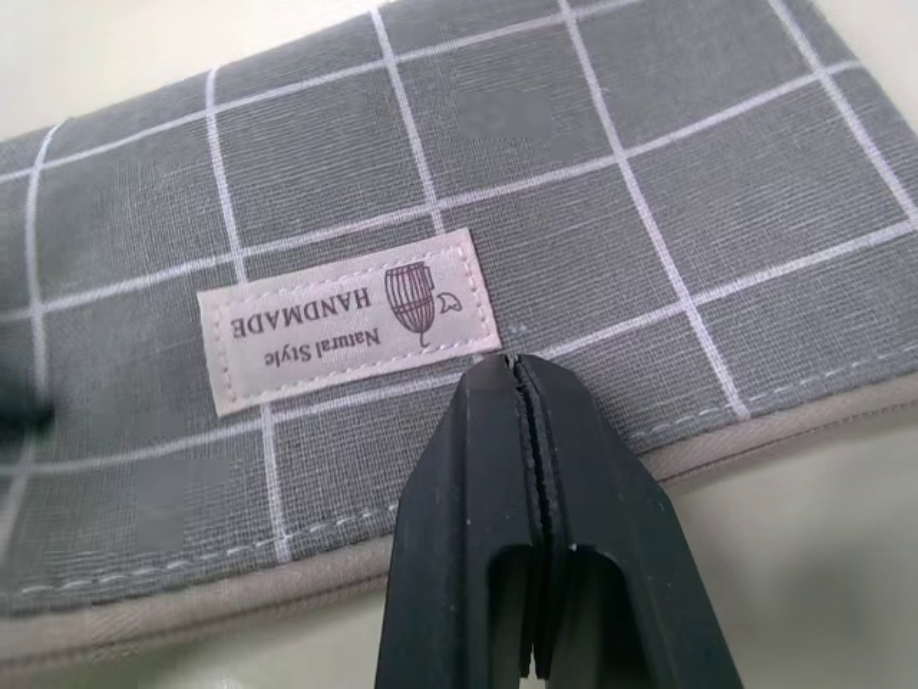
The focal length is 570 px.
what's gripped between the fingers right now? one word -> Nothing
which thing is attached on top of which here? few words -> Label on the grey checked cloth
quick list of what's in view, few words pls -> Grey checked cloth, label, black gripper, pale surface
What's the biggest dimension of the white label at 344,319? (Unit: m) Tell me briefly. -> About 0.053 m.
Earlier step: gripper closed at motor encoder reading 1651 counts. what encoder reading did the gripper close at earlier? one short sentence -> The gripper closed at 1651 counts.
